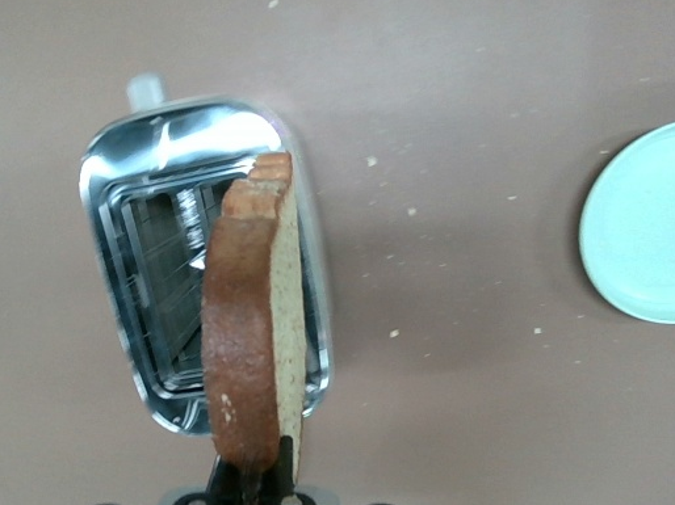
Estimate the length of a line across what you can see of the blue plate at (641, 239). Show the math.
Real size ≈ 17.8 cm
Opposite edges: (641, 138), (641, 318)
Size in the image = 318 - 138 = 180 px
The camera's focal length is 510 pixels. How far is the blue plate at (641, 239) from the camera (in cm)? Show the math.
Distance from the camera = focal length · real size / size in the image = 510 · 17.8 / 180 = 50.4 cm
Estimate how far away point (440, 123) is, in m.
0.497
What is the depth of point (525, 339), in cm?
54.2
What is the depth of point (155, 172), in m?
0.345
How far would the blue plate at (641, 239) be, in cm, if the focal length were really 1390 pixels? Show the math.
Distance from the camera = focal length · real size / size in the image = 1390 · 17.8 / 180 = 137.5 cm
